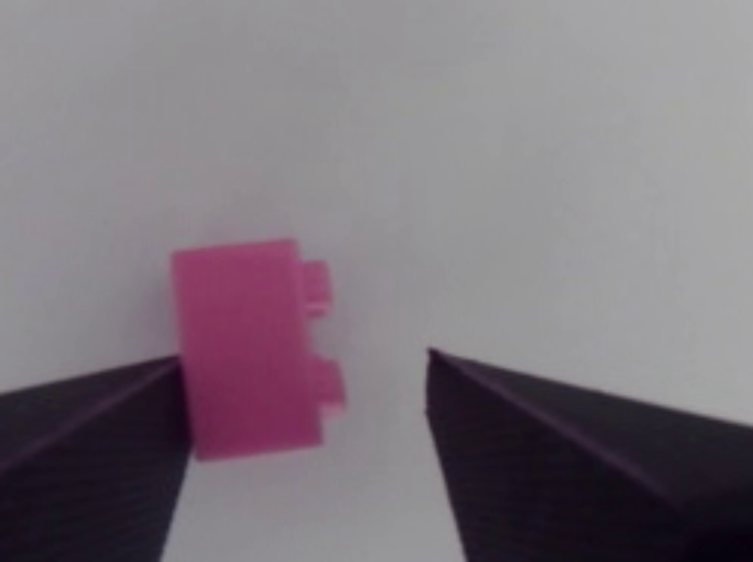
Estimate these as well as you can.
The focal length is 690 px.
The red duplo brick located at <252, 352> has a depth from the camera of 11.2 centimeters.
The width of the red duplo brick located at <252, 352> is 2.2 centimeters.
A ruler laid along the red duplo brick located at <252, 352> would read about 3.6 centimeters.
